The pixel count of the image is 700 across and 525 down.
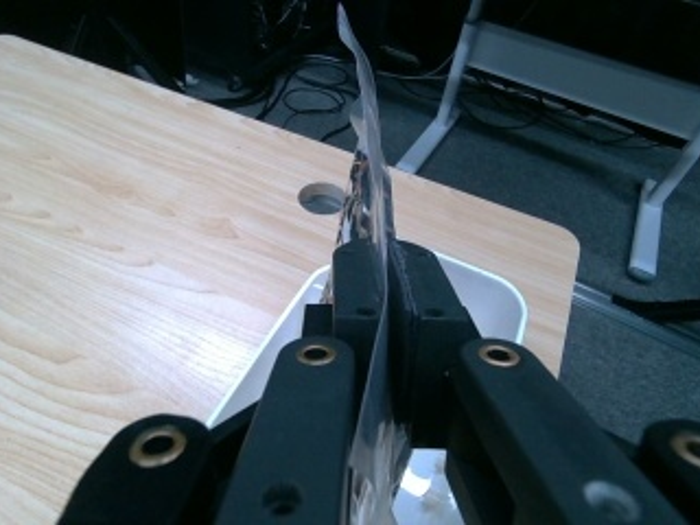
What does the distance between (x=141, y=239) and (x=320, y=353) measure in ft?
1.27

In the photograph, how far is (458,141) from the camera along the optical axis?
5.355 ft

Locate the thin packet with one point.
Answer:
(364, 141)

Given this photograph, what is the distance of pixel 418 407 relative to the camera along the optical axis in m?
0.08

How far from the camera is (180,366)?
1.118 ft

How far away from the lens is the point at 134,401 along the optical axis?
12.60 inches

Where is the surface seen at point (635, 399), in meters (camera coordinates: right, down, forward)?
(0.623, 0.299, 1.048)

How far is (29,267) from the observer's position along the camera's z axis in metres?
0.38

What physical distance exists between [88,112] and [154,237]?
22.5cm

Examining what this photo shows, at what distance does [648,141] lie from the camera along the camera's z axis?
5.771ft

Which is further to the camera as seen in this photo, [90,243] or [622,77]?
[622,77]

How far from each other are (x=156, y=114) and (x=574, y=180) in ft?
4.58

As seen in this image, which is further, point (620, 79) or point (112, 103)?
point (620, 79)

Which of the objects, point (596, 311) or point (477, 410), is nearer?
point (477, 410)

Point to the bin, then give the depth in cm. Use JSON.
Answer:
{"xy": [499, 300], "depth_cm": 34.4}

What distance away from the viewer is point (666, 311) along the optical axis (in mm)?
1153

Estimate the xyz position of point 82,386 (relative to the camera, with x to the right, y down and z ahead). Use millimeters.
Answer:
(-186, 86, 324)

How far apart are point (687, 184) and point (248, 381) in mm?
1804

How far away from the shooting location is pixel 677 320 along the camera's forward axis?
1.15 metres
